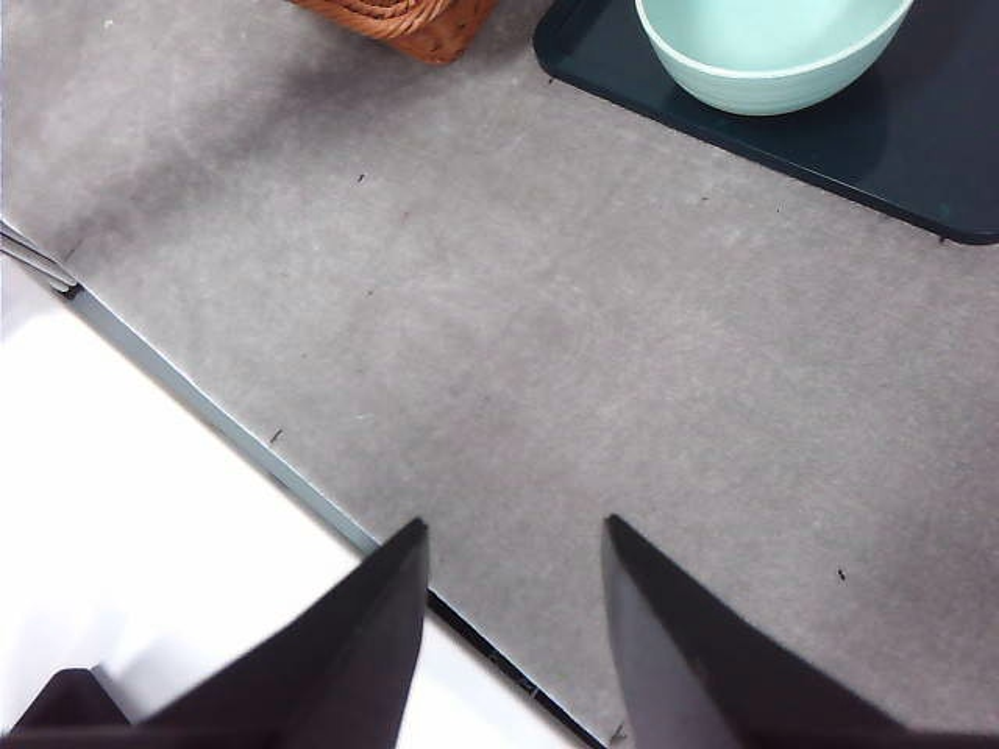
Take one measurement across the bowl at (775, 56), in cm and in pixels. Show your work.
Actual size ≈ 9.0 cm
Edge pixels: (657, 58), (878, 58)
Size in pixels = 878 - 657 = 221 px
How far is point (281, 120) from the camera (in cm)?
45.0
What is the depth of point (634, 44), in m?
0.385
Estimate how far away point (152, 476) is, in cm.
38.3
